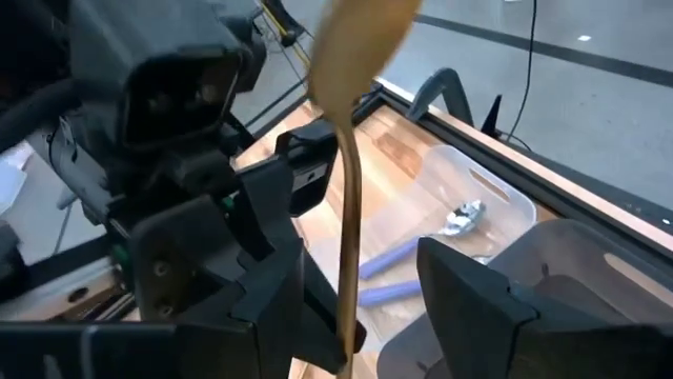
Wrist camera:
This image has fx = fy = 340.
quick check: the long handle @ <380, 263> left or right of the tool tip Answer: right
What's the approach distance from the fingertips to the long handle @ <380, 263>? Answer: about 25.2 cm
